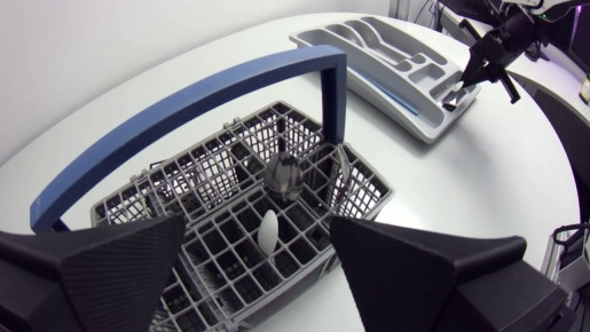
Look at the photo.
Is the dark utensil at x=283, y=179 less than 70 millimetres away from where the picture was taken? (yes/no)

no

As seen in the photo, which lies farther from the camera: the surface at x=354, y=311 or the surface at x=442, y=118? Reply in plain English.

It's the surface at x=442, y=118.

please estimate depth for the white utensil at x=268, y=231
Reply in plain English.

148 millimetres.

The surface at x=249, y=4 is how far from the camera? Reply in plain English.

Around 636 millimetres.

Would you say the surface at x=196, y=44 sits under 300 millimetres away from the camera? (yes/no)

no

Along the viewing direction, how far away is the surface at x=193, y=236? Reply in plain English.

170 millimetres from the camera.

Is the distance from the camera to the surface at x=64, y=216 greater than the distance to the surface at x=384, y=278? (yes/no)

yes

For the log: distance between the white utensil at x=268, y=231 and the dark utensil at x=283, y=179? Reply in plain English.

I'd say 42 millimetres.

